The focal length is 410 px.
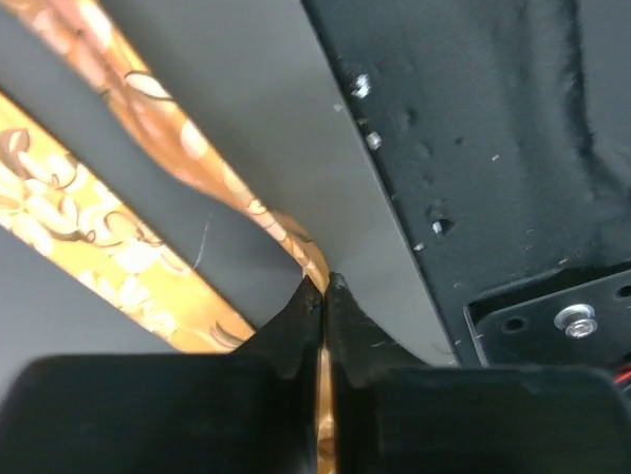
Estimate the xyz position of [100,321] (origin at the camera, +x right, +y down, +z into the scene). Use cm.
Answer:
(-8.9, 3.5, 17.2)

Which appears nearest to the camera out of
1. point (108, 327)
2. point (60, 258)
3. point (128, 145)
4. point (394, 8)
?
point (394, 8)

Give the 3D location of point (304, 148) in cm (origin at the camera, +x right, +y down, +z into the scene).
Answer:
(-0.3, -2.7, 12.8)

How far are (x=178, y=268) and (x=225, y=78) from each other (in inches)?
2.78

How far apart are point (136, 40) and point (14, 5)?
0.095 ft

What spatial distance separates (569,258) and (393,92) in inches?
3.58

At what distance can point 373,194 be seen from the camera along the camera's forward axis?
0.450 ft

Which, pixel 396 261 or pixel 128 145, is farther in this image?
pixel 396 261

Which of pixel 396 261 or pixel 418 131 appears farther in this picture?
pixel 396 261

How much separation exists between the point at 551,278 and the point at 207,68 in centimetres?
14.0

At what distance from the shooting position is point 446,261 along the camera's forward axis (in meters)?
0.151

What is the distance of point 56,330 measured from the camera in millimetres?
176

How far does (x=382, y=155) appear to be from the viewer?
12.8 cm

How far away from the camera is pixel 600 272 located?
0.150 meters

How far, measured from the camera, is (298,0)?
0.104 meters

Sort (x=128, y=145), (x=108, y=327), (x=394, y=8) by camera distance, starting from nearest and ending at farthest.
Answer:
(x=394, y=8) < (x=128, y=145) < (x=108, y=327)

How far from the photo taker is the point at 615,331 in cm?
16.3

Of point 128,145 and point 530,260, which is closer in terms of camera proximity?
point 128,145

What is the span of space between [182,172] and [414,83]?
73mm

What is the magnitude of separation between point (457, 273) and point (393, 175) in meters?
0.049

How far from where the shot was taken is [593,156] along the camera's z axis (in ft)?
0.404

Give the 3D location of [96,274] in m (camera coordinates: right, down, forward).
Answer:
(-0.081, 0.014, 0.153)

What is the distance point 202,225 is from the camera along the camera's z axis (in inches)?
5.70
